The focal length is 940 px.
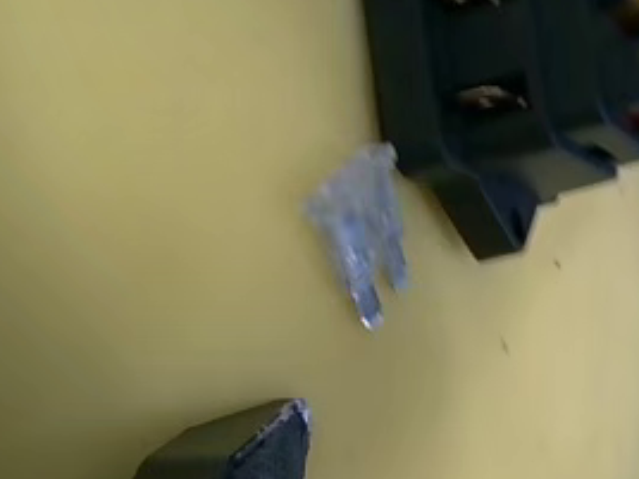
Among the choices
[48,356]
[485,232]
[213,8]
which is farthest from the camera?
[485,232]

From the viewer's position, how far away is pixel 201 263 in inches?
3.93

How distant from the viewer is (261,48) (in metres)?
0.118

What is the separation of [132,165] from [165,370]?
0.066 feet

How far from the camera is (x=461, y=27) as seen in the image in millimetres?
143

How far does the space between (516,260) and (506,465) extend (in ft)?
0.138

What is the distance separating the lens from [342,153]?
13.0 cm

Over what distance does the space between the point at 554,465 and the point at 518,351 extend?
2.4 centimetres

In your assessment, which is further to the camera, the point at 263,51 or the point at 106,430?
the point at 263,51

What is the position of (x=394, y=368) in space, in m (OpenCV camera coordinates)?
(0.011, 0.018, 0.129)

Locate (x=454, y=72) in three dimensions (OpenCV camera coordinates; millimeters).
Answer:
(20, -25, 142)

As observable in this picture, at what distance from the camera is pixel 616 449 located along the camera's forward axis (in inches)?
8.23

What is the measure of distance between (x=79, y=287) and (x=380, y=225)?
5.6cm

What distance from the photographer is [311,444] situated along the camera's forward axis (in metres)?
0.107

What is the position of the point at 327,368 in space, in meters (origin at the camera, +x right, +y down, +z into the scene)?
(0.001, 0.016, 0.114)

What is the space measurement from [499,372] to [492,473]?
0.020 m

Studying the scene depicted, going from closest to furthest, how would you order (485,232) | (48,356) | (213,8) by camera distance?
(48,356)
(213,8)
(485,232)

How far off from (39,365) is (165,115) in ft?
0.103

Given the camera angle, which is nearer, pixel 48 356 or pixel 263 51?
pixel 48 356

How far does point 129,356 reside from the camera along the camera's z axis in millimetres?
89

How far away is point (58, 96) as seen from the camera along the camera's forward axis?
8.9cm

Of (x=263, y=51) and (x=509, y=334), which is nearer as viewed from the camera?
(x=263, y=51)

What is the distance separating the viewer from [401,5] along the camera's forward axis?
0.142m
